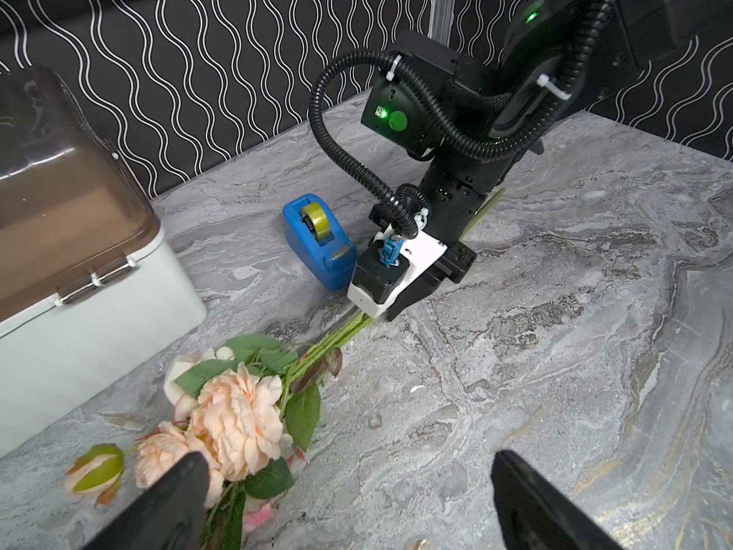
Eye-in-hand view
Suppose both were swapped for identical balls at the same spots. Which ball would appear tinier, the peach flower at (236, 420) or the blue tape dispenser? the blue tape dispenser
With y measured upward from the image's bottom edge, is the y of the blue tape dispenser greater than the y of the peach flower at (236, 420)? yes
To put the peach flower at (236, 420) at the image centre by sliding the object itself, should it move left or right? right
